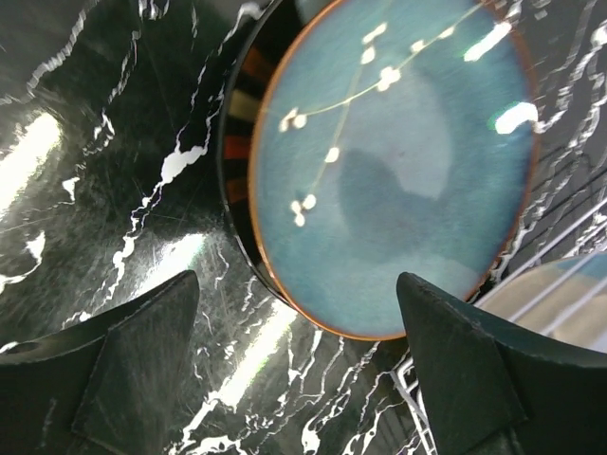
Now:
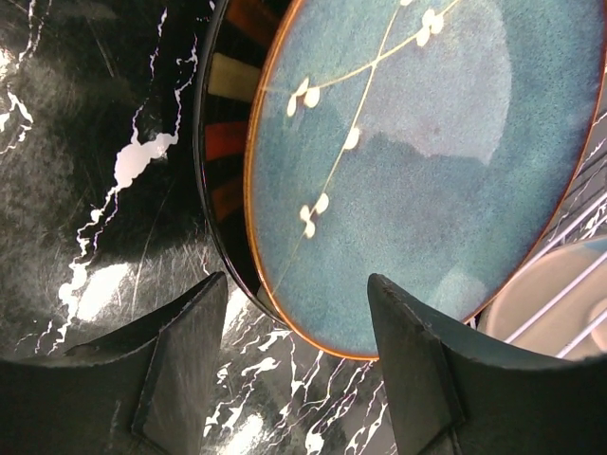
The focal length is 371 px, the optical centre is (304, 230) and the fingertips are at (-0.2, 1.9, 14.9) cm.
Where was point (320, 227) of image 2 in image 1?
[308, 220]
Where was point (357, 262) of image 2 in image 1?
[341, 254]
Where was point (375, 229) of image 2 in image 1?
[355, 229]
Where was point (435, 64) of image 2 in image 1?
[396, 105]
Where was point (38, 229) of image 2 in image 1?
[106, 208]
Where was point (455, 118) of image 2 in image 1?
[417, 146]
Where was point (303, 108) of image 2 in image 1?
[293, 128]
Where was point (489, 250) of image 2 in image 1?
[460, 258]
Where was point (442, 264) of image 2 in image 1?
[417, 267]
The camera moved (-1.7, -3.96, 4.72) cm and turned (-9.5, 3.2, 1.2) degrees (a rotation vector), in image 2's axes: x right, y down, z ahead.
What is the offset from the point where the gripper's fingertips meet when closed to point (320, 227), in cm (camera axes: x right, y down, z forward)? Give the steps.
Match in image 1: (308, 220)
Lens distortion: small
Corrected for the turn = (308, 220) rotated by (9.5, -3.2, -1.2) degrees = (286, 158)
Shift in y = 158 − 227 = -69 px
Pixels from centre = 158 − 230 = -72 px
Depth = (focal length × move down − pixels from centre × move ahead) / shift = (371 × (-3.96) − (-72) × 4.72) / (-69) = (-1469.16 − (-339.84)) / (-69) = -1129.32 / (-69) = 16.4 cm
Right of the camera = (x − centre x) × depth / focal length = (320 − 304) × 16.4 / 371 = 0.7 cm
Down from the camera = (y − centre y) × depth / focal length = (227 − 230) × 16.4 / 371 = -0.1 cm
From the fingertips = (right, down, depth) − fingertips = (0.7, -0.1, 16.4) − (-0.2, 1.9, 14.9) = (0.9, -2.0, 1.5) cm
Between the fingers? no
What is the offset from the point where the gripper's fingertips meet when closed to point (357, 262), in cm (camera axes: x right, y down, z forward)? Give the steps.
Match in image 1: (341, 254)
Lens distortion: small
Corrected for the turn = (341, 254) rotated by (9.5, -3.2, -1.2) degrees = (320, 192)
Shift in y = 192 − 262 = -70 px
Pixels from centre = 192 − 230 = -38 px
Depth = (focal length × move down − pixels from centre × move ahead) / shift = (371 × (-3.96) − (-38) × 4.72) / (-70) = (-1469.16 − (-179.36)) / (-70) = -1289.8 / (-70) = 18.4 cm
Right of the camera = (x − centre x) × depth / focal length = (357 − 304) × 18.4 / 371 = 2.6 cm
Down from the camera = (y − centre y) × depth / focal length = (262 − 230) × 18.4 / 371 = 1.6 cm
From the fingertips = (right, down, depth) − fingertips = (2.6, 1.6, 18.4) − (-0.2, 1.9, 14.9) = (2.8, -0.3, 3.5) cm
Between the fingers? no
